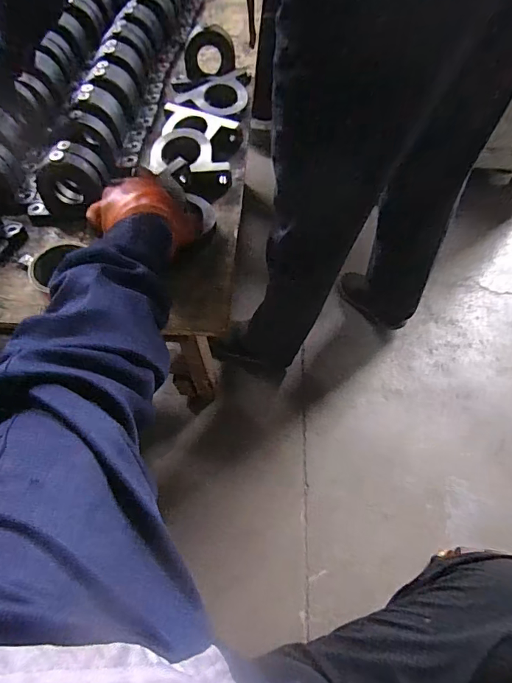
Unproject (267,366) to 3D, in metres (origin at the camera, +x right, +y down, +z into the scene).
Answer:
(0.023, 0.070, 1.021)

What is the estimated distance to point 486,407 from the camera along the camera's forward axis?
1.042 metres

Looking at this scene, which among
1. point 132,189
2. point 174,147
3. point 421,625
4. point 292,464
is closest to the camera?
point 421,625

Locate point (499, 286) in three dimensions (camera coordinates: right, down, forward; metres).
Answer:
(0.685, -0.138, 1.293)

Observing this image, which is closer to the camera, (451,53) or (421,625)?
(421,625)

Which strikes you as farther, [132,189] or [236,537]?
[236,537]

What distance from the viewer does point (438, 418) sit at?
1.027 meters

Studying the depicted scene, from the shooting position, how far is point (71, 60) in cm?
86.5

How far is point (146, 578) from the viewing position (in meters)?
0.181

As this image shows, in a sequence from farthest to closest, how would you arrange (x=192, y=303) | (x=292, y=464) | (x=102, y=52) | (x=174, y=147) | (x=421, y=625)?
(x=292, y=464) > (x=102, y=52) > (x=174, y=147) > (x=192, y=303) > (x=421, y=625)

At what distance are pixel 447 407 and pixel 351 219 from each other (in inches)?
20.15

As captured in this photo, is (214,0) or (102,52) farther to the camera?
(214,0)

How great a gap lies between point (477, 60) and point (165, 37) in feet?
2.057

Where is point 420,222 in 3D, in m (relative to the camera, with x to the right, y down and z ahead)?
(0.386, -0.272, 1.091)

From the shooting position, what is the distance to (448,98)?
978 mm

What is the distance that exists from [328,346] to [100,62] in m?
0.756

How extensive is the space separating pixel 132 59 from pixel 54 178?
1.071ft

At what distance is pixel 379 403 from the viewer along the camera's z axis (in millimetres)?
1001

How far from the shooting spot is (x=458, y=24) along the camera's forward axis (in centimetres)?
94.6

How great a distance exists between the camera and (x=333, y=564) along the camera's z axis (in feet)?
2.832

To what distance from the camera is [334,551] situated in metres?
0.874

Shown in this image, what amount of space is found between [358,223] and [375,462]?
1.886 feet
